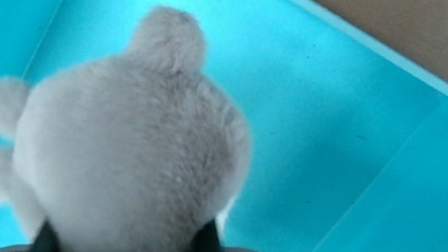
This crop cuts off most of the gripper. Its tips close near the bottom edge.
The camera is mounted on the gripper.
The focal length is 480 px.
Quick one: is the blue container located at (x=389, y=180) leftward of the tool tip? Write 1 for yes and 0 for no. 0
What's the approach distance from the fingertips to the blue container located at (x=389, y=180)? That'd be 0.114m.
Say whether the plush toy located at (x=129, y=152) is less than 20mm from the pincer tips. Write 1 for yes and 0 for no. 0
